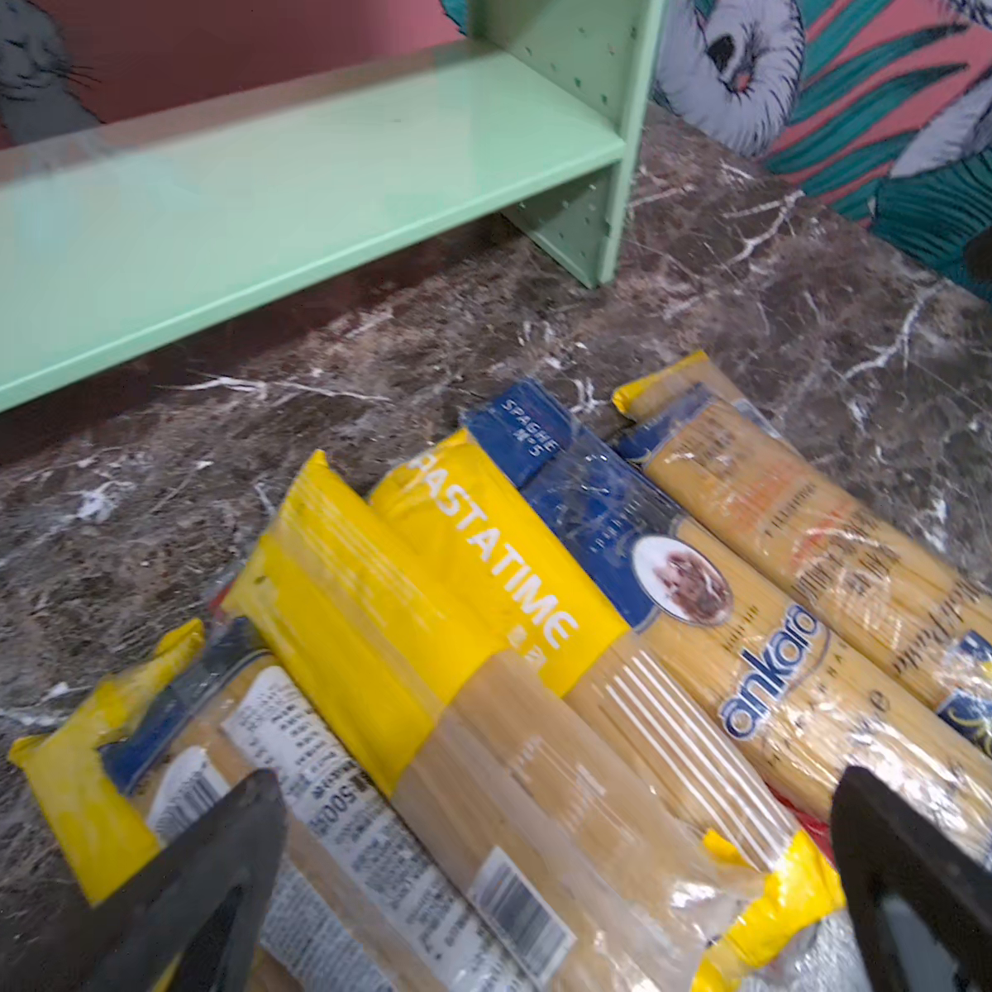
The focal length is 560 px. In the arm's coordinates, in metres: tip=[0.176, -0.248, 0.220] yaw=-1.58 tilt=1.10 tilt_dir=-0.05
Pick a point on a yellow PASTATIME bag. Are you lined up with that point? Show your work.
Yellow PASTATIME bag: pixel (583, 873)
Spot straight below the gripper: (518, 864)
Offset right in the picture: about 0.022 m
Offset up in the picture: about -0.003 m
Picture right, in the arm's axes = (cos(yaw), sin(yaw)) = (cos(-1.58), sin(-1.58)) = (-0.009, -1.000)
Picture up, in the arm's axes = (-sin(yaw), cos(yaw)) = (1.000, -0.009)
Move = offset right * picture right + offset up * picture up = 0.022 * (-0.009, -1.000) + (-0.003) * (1.000, -0.009) = (-0.003, -0.022) m
Goal = tip + move = (0.176, -0.248) + (-0.003, -0.022) = (0.173, -0.270) m
Length of the move = sqrt((-0.003)^2 + (-0.022)^2) = 0.022 m
Lined up (within 0.02 m)? 0.022 >= 0.02, so no
